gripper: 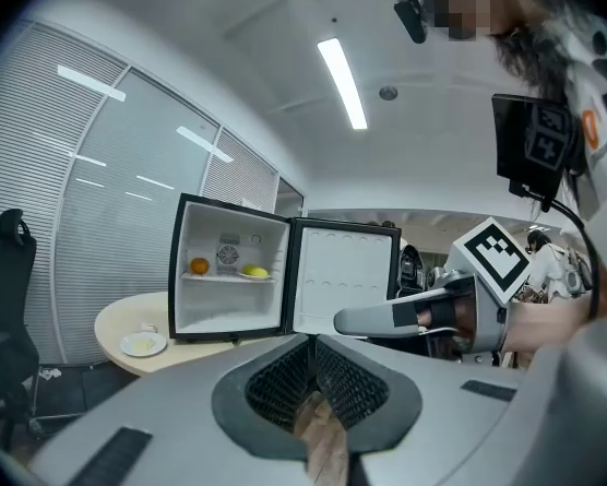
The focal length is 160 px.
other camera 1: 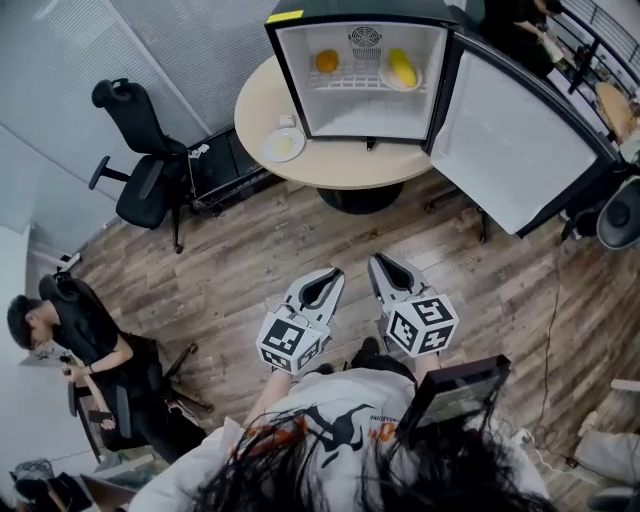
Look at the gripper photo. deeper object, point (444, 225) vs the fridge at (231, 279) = Point (444, 225)
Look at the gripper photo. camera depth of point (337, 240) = 0.59m
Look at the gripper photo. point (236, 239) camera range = 0.72m
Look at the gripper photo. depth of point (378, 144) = 2.73m
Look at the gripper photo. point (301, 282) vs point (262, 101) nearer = Point (301, 282)
